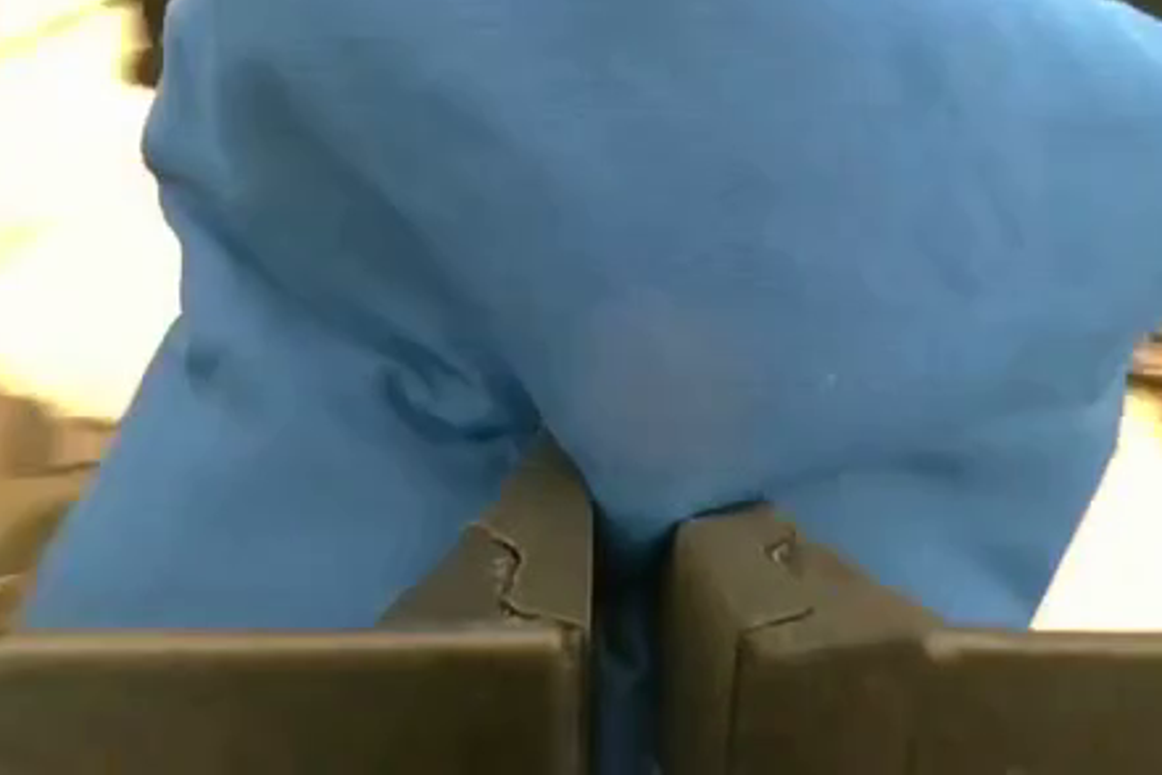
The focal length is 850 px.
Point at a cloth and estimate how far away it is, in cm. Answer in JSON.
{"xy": [667, 170], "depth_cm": 9.3}
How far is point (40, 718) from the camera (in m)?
0.035
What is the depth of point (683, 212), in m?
0.093
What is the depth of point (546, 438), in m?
0.100
